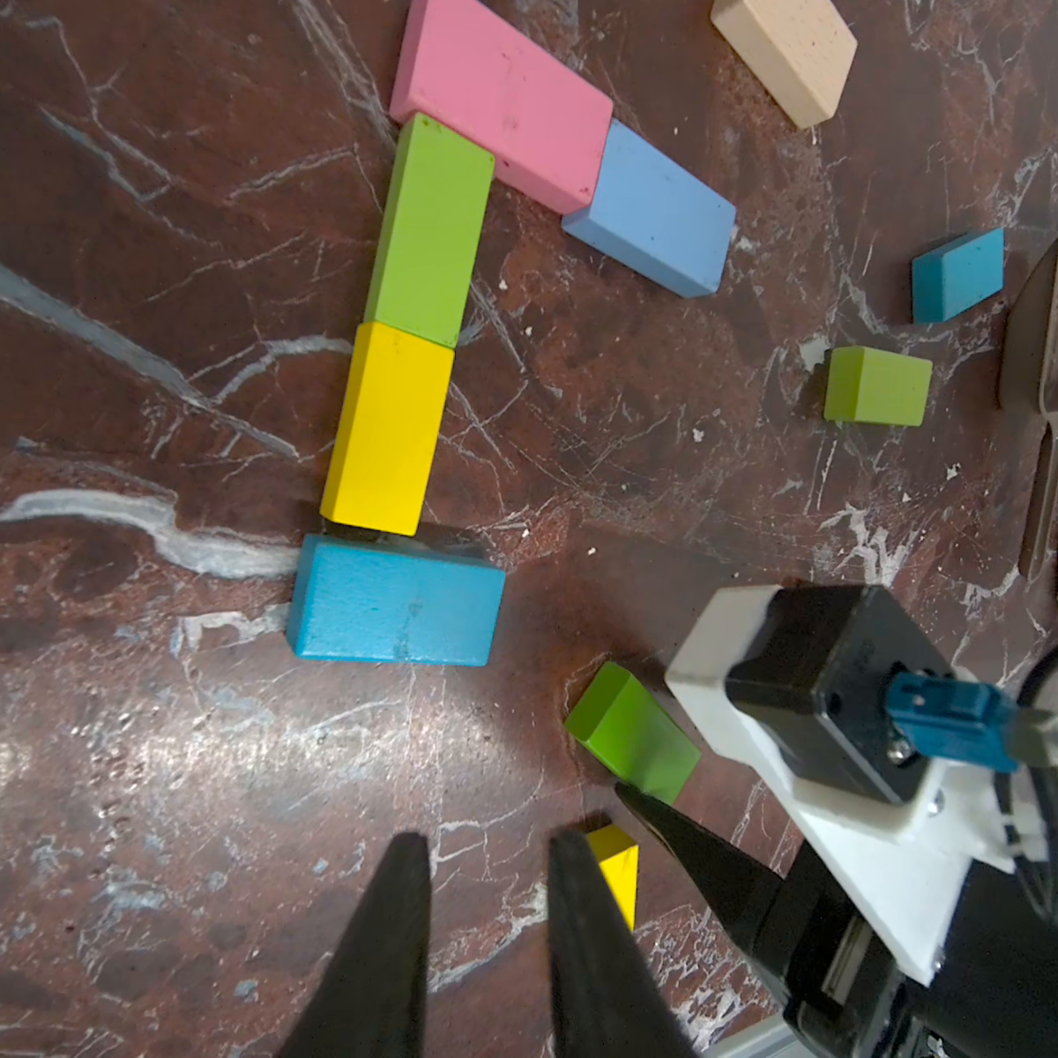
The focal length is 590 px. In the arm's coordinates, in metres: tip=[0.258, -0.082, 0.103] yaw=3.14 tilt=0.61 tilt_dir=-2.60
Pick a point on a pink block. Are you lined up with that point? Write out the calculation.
Pink block: pixel (498, 101)
Spot straight below the gripper: (326, 663)
Gap right in the picture: about 0.048 m
Gap up in the picture: about 0.144 m
Picture right, in the arm's axes = (cos(yaw), sin(yaw)) = (cos(3.14), sin(3.14)) = (-1.000, 0.002)
Picture up, in the arm's axes = (-sin(yaw), cos(yaw)) = (-0.002, -1.000)
Move = gap right * picture right + gap up * picture up = 0.048 * (-1.000, 0.002) + 0.144 * (-0.002, -1.000) = (-0.048, -0.144) m
Goal = tip + move = (0.258, -0.082) + (-0.048, -0.144) = (0.210, -0.226) m
Length of the move = sqrt((-0.048)^2 + (-0.144)^2) = 0.152 m
Lined up (within 0.02 m)? 0.152 >= 0.02, so no
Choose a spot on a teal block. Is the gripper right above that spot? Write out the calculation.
Teal block: pixel (398, 601)
Spot straight below the gripper: (326, 663)
Gap right in the picture: about 0.017 m
Gap up in the picture: about 0.019 m
Picture right, in the arm's axes = (cos(yaw), sin(yaw)) = (cos(3.14), sin(3.14)) = (-1.000, 0.002)
Picture up, in the arm's axes = (-sin(yaw), cos(yaw)) = (-0.002, -1.000)
Move = gap right * picture right + gap up * picture up = 0.017 * (-1.000, 0.002) + 0.019 * (-0.002, -1.000) = (-0.017, -0.019) m
Goal = tip + move = (0.258, -0.082) + (-0.017, -0.019) = (0.241, -0.101) m
Length of the move = sqrt((-0.017)^2 + (-0.019)^2) = 0.025 m
Lined up (within 0.02 m)? 0.025 >= 0.02, so no
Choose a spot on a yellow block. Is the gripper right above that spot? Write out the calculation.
Yellow block: pixel (388, 427)
Spot straight below the gripper: (326, 663)
Gap right in the picture: about 0.016 m
Gap up in the picture: about 0.064 m
Picture right, in the arm's axes = (cos(yaw), sin(yaw)) = (cos(3.14), sin(3.14)) = (-1.000, 0.002)
Picture up, in the arm's axes = (-sin(yaw), cos(yaw)) = (-0.002, -1.000)
Move = gap right * picture right + gap up * picture up = 0.016 * (-1.000, 0.002) + 0.064 * (-0.002, -1.000) = (-0.016, -0.064) m
Goal = tip + move = (0.258, -0.082) + (-0.016, -0.064) = (0.242, -0.146) m
Length of the move = sqrt((-0.016)^2 + (-0.064)^2) = 0.066 m
Lined up (within 0.02 m)? 0.066 >= 0.02, so no
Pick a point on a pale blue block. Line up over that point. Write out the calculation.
Pale blue block: pixel (651, 212)
Spot straight below the gripper: (326, 663)
Gap right in the picture: about 0.105 m
Gap up in the picture: about 0.126 m
Picture right, in the arm's axes = (cos(yaw), sin(yaw)) = (cos(3.14), sin(3.14)) = (-1.000, 0.002)
Picture up, in the arm's axes = (-sin(yaw), cos(yaw)) = (-0.002, -1.000)
Move = gap right * picture right + gap up * picture up = 0.105 * (-1.000, 0.002) + 0.126 * (-0.002, -1.000) = (-0.105, -0.126) m
Goal = tip + move = (0.258, -0.082) + (-0.105, -0.126) = (0.153, -0.208) m
Length of the move = sqrt((-0.105)^2 + (-0.126)^2) = 0.164 m
Lined up already (within 0.02 m)? 0.164 >= 0.02, so no
